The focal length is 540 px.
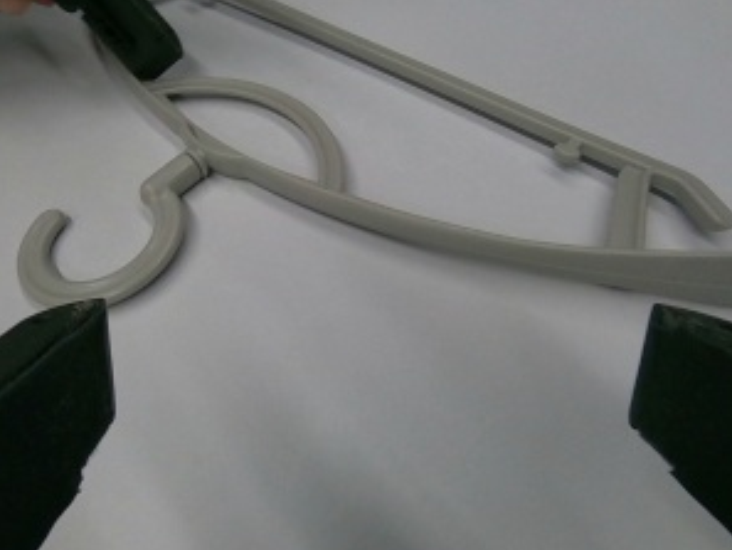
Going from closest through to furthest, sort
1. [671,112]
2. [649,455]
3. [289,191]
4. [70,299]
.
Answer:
[649,455], [70,299], [289,191], [671,112]

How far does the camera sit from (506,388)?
0.166 m

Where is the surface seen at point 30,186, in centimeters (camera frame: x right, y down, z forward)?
(-14.6, -3.9, 22.1)

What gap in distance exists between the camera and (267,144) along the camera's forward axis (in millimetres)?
234

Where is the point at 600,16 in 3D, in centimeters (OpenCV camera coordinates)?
(12.1, -13.5, 28.9)

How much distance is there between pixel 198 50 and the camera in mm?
280

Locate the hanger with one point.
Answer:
(437, 228)

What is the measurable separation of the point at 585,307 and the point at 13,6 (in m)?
0.265

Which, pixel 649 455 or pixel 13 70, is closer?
pixel 649 455

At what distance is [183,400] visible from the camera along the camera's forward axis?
16.4 centimetres

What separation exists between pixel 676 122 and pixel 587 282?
0.100 m

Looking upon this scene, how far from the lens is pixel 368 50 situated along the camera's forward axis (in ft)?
0.875

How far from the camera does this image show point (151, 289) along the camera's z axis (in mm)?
188

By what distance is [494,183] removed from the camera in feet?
0.715

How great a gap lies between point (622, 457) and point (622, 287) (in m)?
0.058

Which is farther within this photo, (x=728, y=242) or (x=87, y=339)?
(x=728, y=242)

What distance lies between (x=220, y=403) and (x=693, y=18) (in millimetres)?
297

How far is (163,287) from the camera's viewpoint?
0.189m
